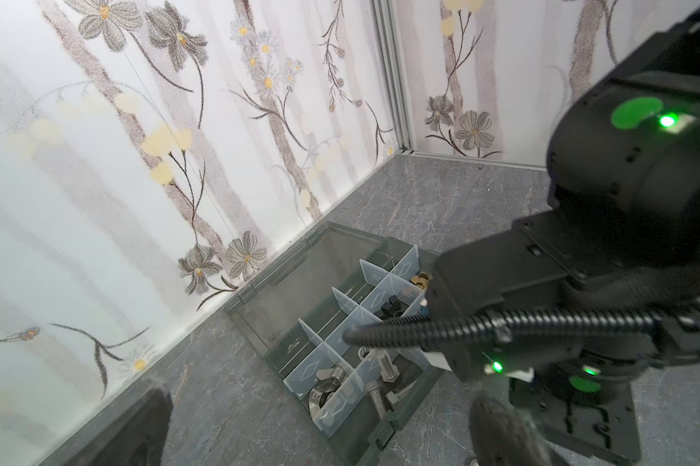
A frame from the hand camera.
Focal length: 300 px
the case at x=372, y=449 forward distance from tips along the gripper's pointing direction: 12.8 cm
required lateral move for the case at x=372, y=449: Right
